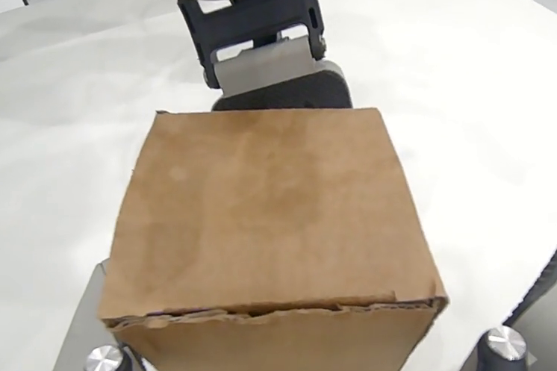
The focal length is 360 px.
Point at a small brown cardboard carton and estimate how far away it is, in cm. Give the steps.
Pixel: (271, 266)
Opposite edges: (110, 259), (428, 250)
Size in the image = sqrt((428 - 110)**2 + (259 - 250)**2) = 318 px
Physical size ~ 7.9 cm
Distance = focal length * physical size / size in the image = 360 * 7.9 / 318 = 8.9 cm
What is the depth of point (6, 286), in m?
0.184
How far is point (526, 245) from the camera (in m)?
0.191
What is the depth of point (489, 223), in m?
0.199
